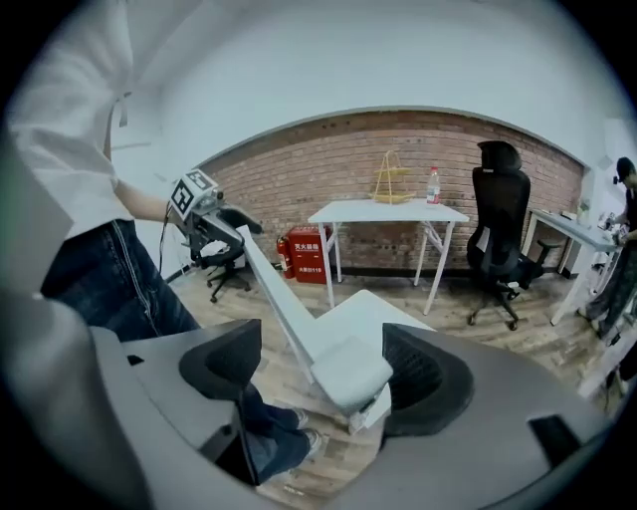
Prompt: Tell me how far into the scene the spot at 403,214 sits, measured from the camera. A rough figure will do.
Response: About 66 centimetres.

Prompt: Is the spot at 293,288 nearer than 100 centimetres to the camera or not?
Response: Nope.

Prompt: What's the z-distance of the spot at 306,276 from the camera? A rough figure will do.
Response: About 149 centimetres.

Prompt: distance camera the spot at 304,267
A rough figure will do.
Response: About 144 centimetres.

